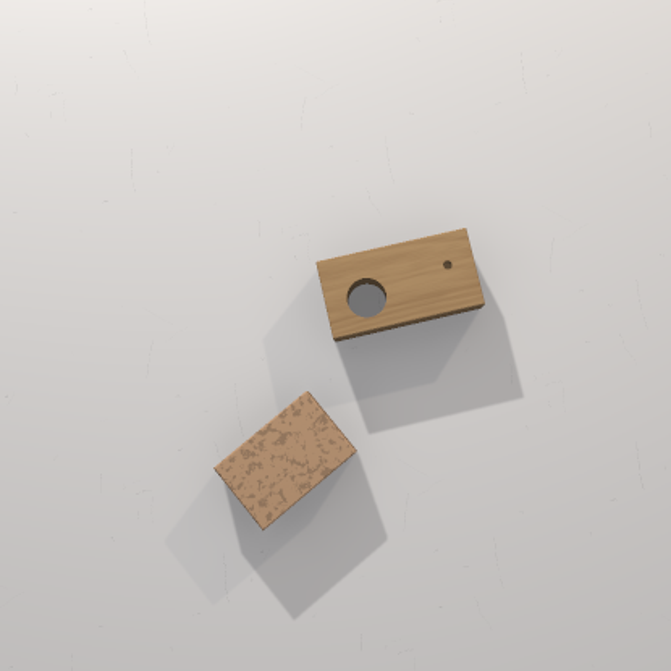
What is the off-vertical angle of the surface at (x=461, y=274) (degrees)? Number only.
89
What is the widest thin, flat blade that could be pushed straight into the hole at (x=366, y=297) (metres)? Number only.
0.020
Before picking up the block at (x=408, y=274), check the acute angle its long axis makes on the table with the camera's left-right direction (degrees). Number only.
13
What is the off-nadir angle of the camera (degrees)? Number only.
6
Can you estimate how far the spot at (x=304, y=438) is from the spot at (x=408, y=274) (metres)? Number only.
0.096
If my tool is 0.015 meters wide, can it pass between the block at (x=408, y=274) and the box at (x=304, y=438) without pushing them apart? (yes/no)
Yes
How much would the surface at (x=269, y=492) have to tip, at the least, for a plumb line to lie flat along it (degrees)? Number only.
90
